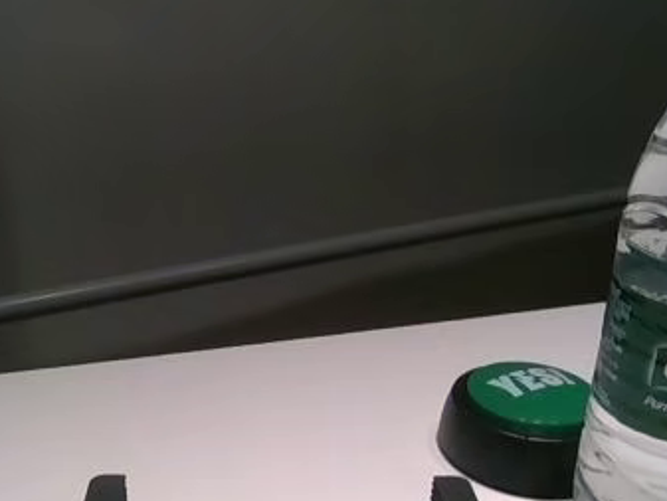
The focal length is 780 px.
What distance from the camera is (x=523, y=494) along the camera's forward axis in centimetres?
38.1

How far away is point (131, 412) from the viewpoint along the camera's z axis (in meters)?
0.446

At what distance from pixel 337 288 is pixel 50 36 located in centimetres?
52.7

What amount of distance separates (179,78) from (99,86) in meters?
0.093

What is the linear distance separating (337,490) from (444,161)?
78.6 centimetres

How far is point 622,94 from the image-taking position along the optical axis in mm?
1229

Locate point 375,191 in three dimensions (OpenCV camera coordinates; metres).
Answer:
(0.054, -0.080, 1.078)

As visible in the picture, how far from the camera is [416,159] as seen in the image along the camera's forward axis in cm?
109.3

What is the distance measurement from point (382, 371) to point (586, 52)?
0.823 metres

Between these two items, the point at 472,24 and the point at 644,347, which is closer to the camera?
the point at 644,347

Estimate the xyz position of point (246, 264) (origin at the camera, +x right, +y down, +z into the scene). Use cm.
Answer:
(-9.7, 1.5, 85.4)

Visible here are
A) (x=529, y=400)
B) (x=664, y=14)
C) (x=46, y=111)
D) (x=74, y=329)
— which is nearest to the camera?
(x=529, y=400)

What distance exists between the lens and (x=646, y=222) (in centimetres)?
28.2

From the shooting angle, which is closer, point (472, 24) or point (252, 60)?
point (252, 60)

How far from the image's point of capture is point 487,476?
39.0cm

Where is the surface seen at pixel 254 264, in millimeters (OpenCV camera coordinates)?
(-89, 16, 858)

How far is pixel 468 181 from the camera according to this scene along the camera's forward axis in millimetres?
1149

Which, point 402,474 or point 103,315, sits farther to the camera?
point 103,315

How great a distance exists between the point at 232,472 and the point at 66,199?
58.1 centimetres

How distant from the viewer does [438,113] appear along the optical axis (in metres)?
1.083

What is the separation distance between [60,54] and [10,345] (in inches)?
14.17

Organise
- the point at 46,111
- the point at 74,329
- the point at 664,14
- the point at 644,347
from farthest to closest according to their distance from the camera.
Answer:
the point at 664,14 → the point at 74,329 → the point at 46,111 → the point at 644,347

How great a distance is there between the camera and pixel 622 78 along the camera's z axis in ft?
3.997
